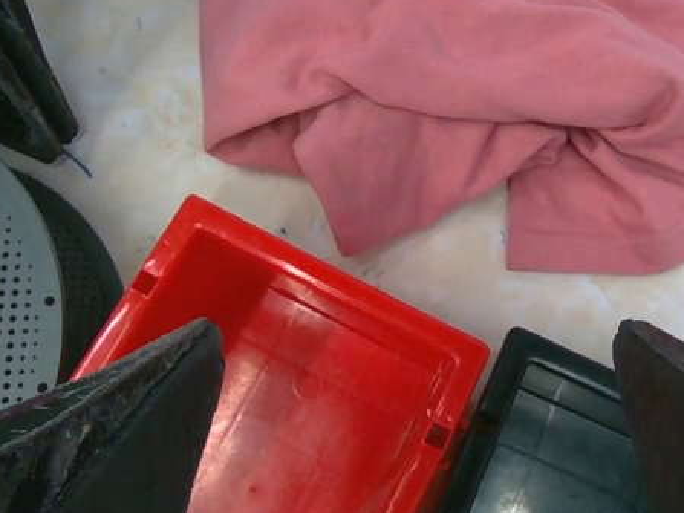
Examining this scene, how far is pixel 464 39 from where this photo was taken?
27.7cm

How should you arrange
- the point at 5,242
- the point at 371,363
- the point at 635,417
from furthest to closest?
1. the point at 371,363
2. the point at 5,242
3. the point at 635,417

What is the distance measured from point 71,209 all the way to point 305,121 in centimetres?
12.1

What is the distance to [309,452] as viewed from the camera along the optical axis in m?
0.29

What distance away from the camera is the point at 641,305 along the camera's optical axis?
0.978 feet

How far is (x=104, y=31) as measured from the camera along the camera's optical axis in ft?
1.14

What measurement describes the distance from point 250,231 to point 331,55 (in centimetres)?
8.8

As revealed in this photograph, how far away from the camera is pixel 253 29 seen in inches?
11.16

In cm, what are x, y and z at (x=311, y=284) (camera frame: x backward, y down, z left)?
(-23.5, 0.9, 1.0)

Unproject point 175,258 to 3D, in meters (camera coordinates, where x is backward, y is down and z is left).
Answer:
(-0.237, 0.000, 0.056)

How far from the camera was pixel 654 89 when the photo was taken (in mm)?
265

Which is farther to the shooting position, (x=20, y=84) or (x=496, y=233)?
(x=496, y=233)

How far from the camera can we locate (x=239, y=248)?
239 mm

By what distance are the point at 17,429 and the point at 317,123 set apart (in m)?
0.20

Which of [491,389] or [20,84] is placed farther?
[20,84]

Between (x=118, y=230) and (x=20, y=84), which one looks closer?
(x=20, y=84)

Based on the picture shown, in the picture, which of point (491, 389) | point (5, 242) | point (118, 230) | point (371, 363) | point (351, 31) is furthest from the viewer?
point (118, 230)

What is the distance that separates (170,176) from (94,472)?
0.801 feet

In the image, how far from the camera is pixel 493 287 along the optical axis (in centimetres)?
30.5

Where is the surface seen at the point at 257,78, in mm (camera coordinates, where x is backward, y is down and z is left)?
(-282, -74, 34)

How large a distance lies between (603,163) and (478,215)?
0.06 metres

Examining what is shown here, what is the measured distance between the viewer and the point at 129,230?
1.062ft

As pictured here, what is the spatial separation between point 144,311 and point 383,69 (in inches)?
5.17
